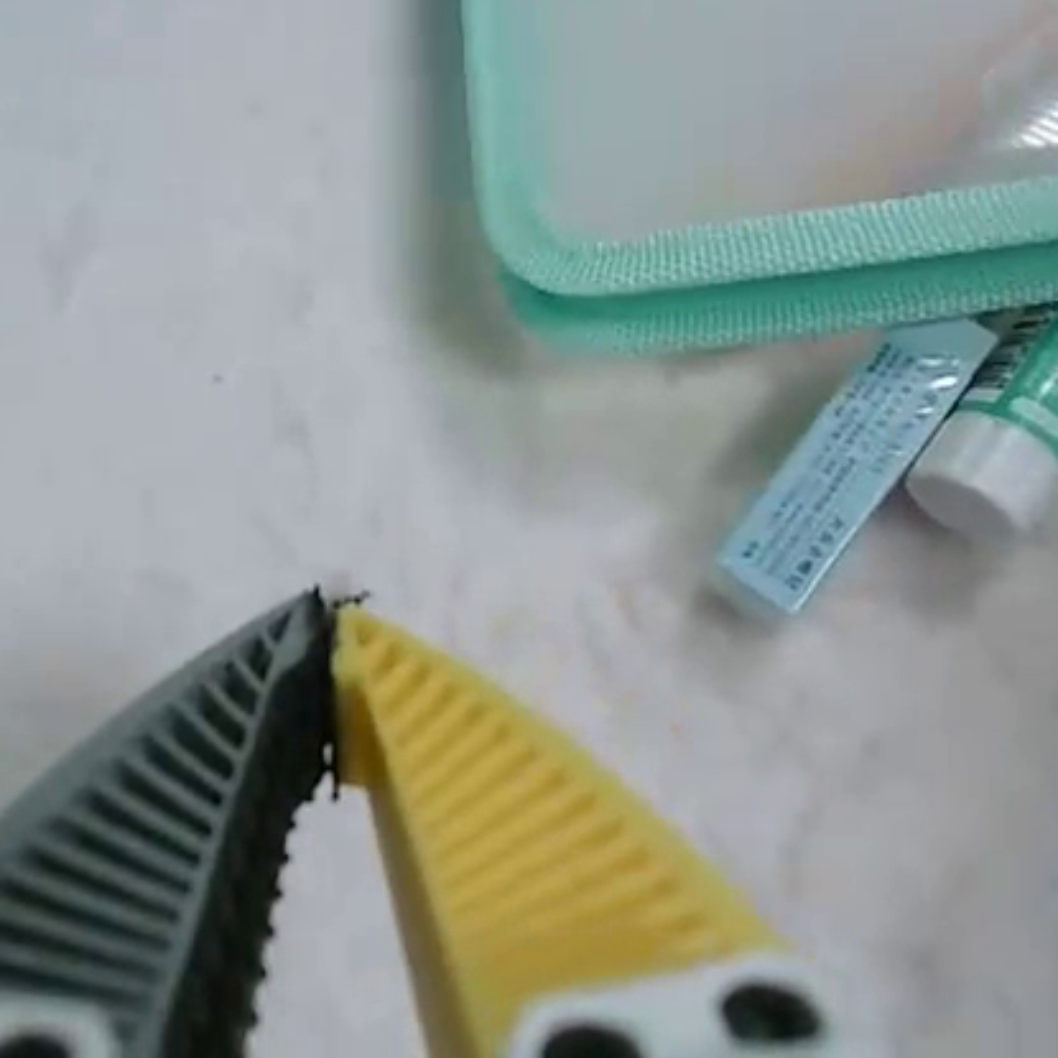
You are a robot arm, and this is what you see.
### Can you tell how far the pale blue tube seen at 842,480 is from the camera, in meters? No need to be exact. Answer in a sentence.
Looking through the camera, the pale blue tube seen at 842,480 is about 0.18 m away.

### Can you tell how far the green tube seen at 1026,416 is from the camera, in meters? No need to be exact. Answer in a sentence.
Looking through the camera, the green tube seen at 1026,416 is about 0.18 m away.

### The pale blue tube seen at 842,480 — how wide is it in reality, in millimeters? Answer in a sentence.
To grasp the pale blue tube seen at 842,480, the gripper must open about 15 mm.

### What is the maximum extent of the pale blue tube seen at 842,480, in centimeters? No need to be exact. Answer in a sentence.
The maximum extent of the pale blue tube seen at 842,480 is roughly 6 cm.

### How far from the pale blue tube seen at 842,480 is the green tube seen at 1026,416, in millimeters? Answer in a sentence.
The green tube seen at 1026,416 and the pale blue tube seen at 842,480 are 28 mm apart.

